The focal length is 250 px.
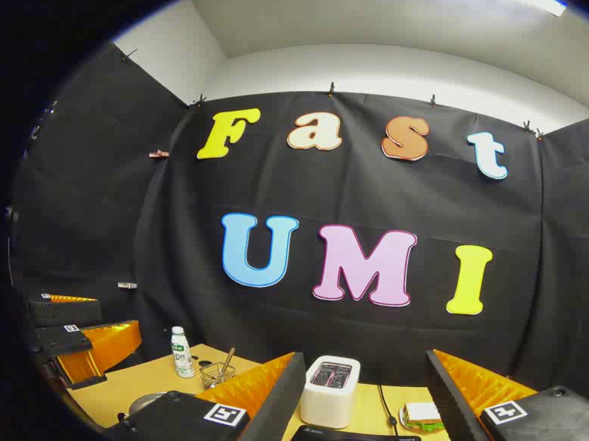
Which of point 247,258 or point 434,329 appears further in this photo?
point 247,258

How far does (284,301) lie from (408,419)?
63.8 centimetres

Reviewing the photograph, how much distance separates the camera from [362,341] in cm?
77.9

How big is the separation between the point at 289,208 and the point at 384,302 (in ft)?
1.78

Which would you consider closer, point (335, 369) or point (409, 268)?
point (335, 369)

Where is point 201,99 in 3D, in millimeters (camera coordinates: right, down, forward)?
(-641, -850, 1273)

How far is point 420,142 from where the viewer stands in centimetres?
92.6

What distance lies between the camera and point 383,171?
922mm

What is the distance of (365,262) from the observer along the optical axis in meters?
0.84

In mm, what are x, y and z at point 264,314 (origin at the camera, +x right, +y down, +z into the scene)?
(-137, 408, 899)

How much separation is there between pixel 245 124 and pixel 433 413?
1422mm

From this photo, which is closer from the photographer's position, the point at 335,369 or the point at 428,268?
the point at 335,369

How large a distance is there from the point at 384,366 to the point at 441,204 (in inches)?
30.13

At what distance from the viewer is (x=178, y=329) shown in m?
0.61

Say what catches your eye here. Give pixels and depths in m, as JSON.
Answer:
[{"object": "white toaster", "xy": [330, 390], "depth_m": 0.408}, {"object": "small bottle", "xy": [180, 352], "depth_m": 0.588}, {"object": "sandwich", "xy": [420, 415], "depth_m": 0.349}]

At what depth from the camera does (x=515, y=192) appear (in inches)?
29.31

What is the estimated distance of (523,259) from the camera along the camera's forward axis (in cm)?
66.5

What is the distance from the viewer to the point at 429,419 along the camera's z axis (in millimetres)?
322
